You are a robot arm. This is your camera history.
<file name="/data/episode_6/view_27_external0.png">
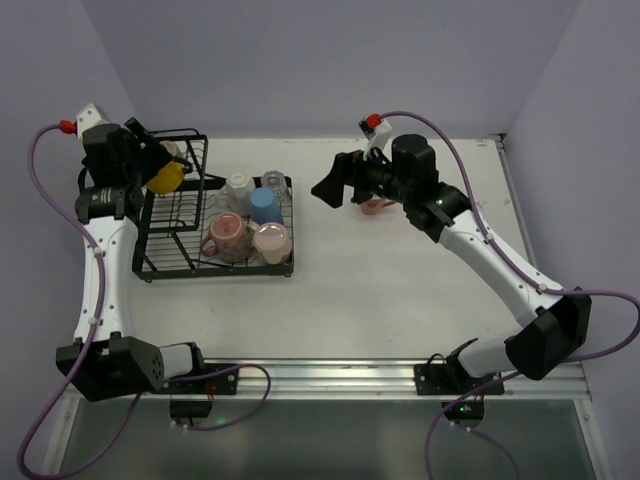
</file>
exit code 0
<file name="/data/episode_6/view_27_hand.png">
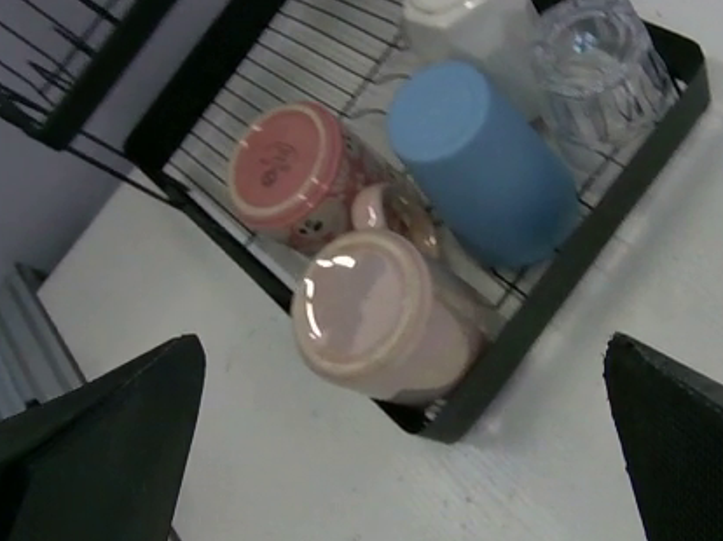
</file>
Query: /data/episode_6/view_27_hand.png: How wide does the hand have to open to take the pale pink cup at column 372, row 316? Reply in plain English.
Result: Width-wise, the pale pink cup at column 372, row 316 comes in at 4.1 in.
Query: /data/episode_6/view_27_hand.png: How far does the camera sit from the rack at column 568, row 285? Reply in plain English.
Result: From the look of it, the rack at column 568, row 285 is 16.3 in from the camera.
